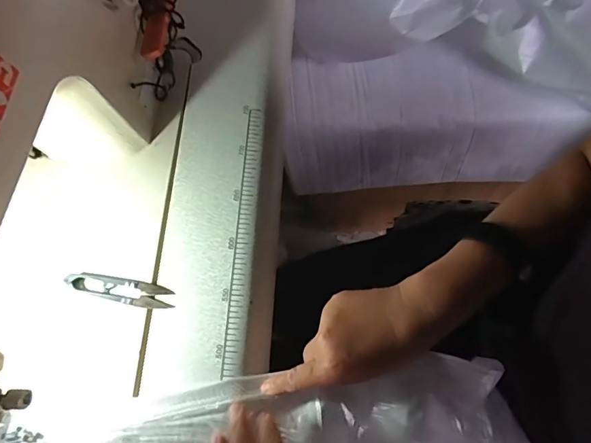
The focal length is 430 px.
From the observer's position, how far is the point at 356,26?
634mm

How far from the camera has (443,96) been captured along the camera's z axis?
67.1 cm

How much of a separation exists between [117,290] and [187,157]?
151mm

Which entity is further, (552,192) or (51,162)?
(51,162)

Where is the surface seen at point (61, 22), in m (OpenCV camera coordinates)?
(-0.180, -0.154, 0.350)

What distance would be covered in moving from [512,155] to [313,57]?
1.308 ft

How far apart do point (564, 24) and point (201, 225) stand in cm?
61.9

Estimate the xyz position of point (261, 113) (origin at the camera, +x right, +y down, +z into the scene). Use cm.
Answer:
(-3.6, -11.8, 47.8)

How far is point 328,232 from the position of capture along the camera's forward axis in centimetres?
120.8

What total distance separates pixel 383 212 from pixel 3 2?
934mm

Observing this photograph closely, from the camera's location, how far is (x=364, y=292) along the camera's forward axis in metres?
0.367

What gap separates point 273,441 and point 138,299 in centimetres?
18.3

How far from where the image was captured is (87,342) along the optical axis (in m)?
0.417

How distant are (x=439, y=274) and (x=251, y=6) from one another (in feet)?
1.254

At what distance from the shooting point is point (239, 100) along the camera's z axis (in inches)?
19.27

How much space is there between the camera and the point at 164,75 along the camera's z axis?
50.5 cm

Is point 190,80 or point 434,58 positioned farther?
point 434,58

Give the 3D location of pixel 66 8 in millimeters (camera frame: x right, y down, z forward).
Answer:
(-180, -169, 357)

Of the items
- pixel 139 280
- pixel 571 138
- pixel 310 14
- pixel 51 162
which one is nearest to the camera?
pixel 139 280

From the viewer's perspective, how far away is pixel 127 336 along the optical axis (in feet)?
1.351

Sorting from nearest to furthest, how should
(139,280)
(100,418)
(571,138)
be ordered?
(100,418), (139,280), (571,138)

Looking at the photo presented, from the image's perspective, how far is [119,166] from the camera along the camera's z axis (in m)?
0.479

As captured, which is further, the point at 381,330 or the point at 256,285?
the point at 256,285
